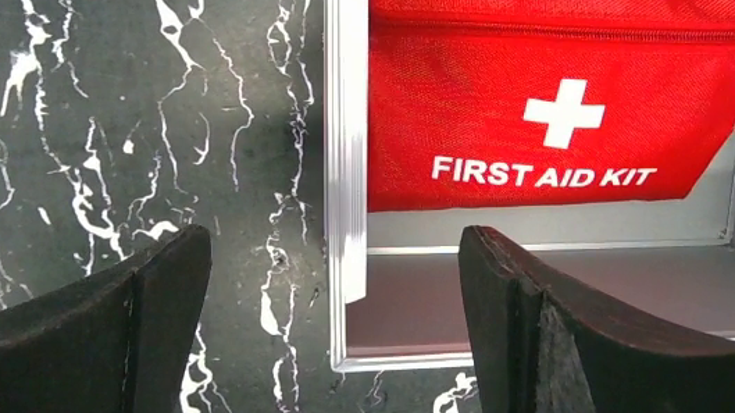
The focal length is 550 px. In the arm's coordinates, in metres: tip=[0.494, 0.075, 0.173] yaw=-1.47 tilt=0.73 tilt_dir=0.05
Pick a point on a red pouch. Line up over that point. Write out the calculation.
Red pouch: pixel (531, 84)
Where the gripper would land: (331, 204)
Gap right in the image ≈ 0.092 m
Gap up in the image ≈ 0.043 m
Image right, in the arm's axes = (cos(yaw), sin(yaw)) = (cos(-1.47), sin(-1.47)) = (0.101, -0.995)
Image up, in the arm's axes = (-sin(yaw), cos(yaw)) = (0.995, 0.101)
Move = gap right × image right + gap up × image up = 0.092 × (0.101, -0.995) + 0.043 × (0.995, 0.101) = (0.052, -0.087) m
Target = tip + move = (0.494, 0.075) + (0.052, -0.087) = (0.546, -0.012) m
Distance to move = √(0.052² + (-0.087)²) = 0.101 m
Lined up before the move (within 0.02 m)? 0.101 ≥ 0.02, so no
